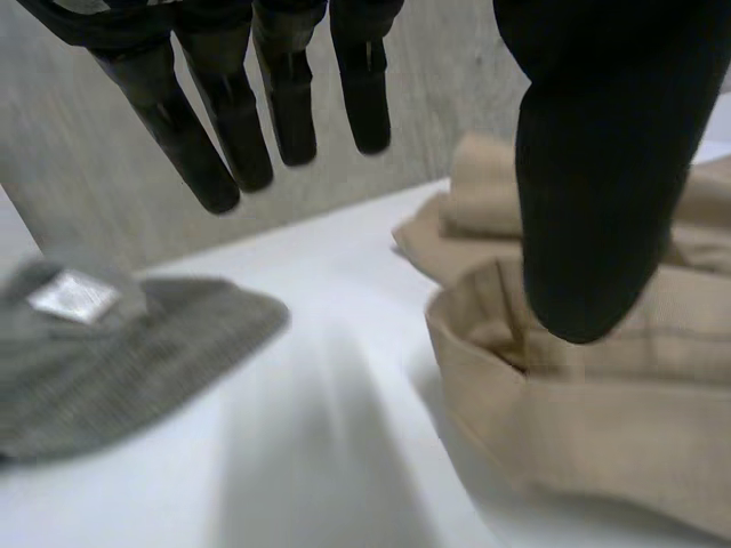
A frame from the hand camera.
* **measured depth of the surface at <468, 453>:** 217 mm
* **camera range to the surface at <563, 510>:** 183 mm
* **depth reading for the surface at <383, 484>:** 211 mm
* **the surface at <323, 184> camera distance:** 672 mm
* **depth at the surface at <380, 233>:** 532 mm
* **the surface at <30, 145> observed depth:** 572 mm
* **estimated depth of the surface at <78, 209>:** 612 mm
